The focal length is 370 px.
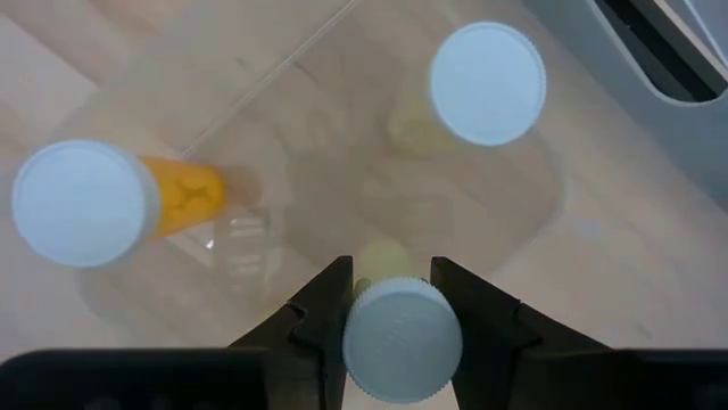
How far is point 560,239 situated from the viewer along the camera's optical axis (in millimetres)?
161

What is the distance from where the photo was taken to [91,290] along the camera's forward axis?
0.142 m

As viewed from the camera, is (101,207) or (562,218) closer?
(101,207)

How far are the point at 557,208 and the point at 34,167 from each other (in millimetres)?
175

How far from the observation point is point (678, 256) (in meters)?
0.169

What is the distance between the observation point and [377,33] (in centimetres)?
14.3

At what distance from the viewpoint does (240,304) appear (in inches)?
5.85

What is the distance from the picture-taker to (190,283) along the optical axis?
0.478 feet

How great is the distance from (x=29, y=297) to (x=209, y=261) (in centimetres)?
6.9

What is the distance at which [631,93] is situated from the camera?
0.157 metres

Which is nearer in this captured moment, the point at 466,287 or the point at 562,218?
the point at 466,287

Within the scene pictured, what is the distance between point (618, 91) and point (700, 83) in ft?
0.088

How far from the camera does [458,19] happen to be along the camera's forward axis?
5.77 inches

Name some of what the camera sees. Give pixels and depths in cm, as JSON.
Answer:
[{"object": "white cap", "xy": [356, 324], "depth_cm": 7.7}]

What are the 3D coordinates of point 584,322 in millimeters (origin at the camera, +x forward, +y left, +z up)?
(167, -101, -54)

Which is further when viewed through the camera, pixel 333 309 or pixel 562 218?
pixel 562 218

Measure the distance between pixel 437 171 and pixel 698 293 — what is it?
5.57 inches

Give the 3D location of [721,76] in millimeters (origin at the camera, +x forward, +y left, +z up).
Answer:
(142, -140, 50)
